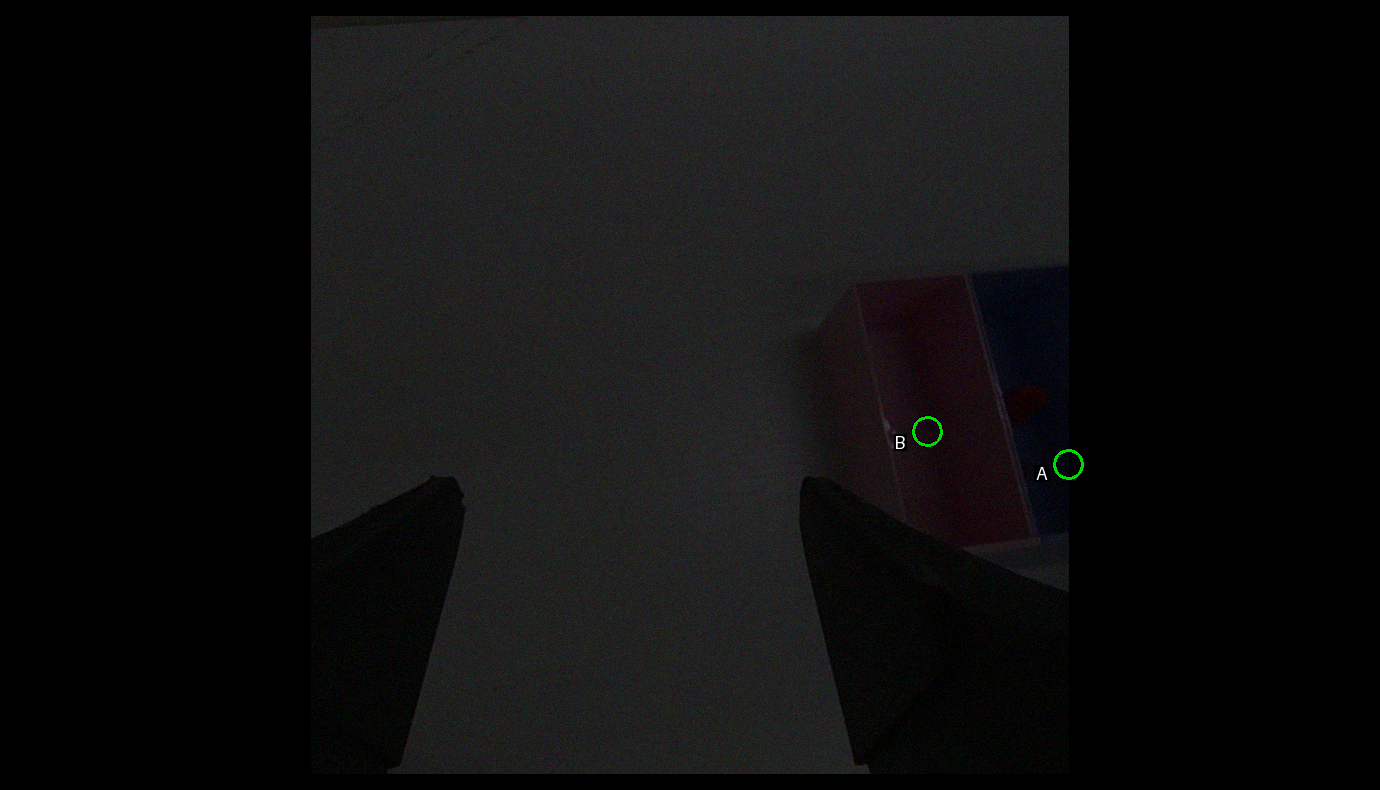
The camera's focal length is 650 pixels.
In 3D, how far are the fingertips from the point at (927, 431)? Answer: 34.7cm
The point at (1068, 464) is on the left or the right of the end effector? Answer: right
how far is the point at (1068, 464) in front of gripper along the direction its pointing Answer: 16.0cm
